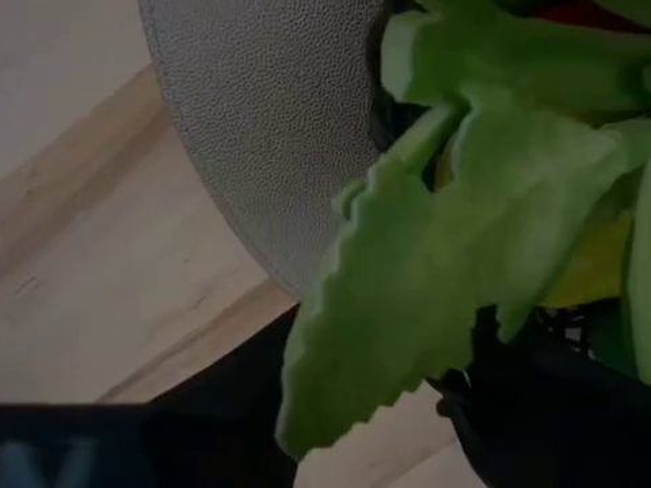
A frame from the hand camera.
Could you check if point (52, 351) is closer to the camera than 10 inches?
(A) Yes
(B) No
(A) Yes
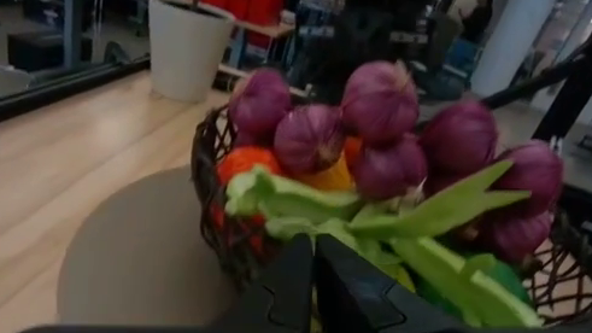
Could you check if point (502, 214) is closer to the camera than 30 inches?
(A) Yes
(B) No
(A) Yes
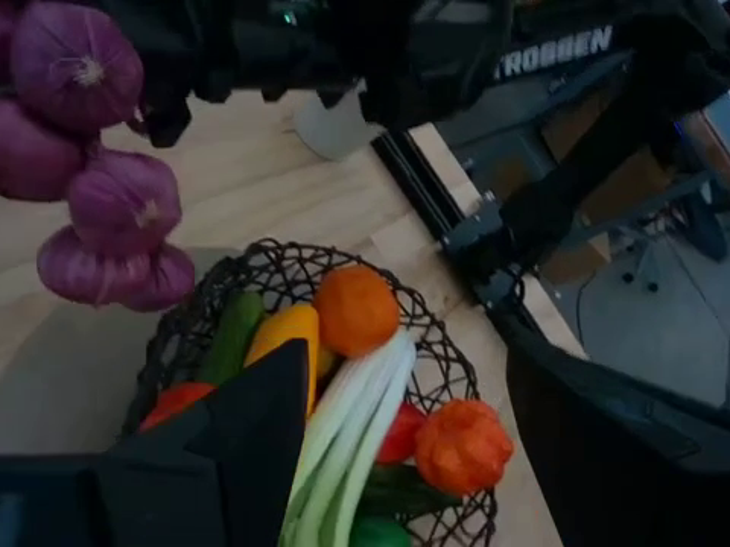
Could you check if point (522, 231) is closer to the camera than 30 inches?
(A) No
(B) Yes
(B) Yes
